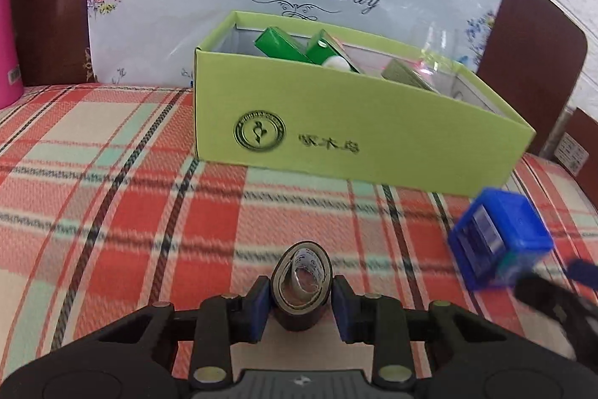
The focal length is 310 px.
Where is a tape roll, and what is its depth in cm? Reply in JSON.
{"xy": [302, 276], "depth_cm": 15.5}
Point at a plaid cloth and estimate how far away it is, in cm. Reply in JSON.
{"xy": [95, 213], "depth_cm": 17.7}
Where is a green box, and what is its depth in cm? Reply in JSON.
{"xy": [262, 112], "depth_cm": 20.3}
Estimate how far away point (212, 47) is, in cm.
19.8
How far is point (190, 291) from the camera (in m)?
0.159
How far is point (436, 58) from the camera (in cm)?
32.1
